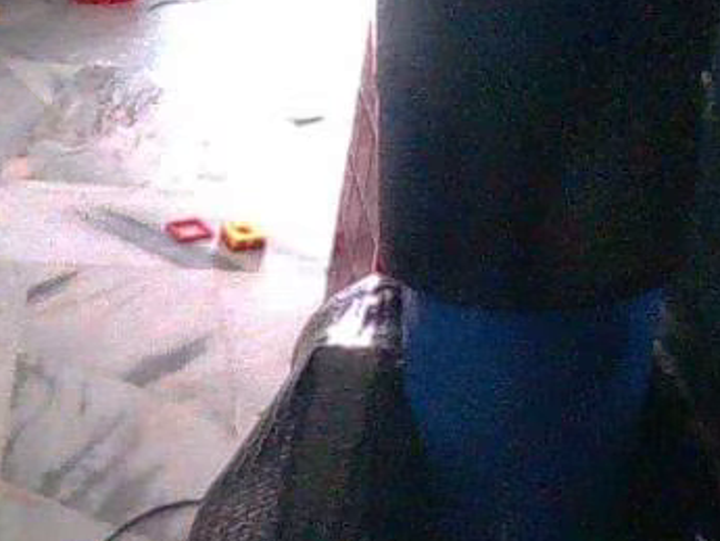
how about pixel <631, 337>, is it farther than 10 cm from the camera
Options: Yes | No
No
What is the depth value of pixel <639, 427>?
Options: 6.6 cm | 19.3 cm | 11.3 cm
6.6 cm
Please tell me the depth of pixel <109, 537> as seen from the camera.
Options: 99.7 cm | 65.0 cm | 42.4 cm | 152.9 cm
99.7 cm
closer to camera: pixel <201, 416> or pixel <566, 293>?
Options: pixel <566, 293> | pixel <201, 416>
pixel <566, 293>
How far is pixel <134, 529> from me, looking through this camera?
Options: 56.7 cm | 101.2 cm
101.2 cm
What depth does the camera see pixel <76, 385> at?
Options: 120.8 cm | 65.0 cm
120.8 cm
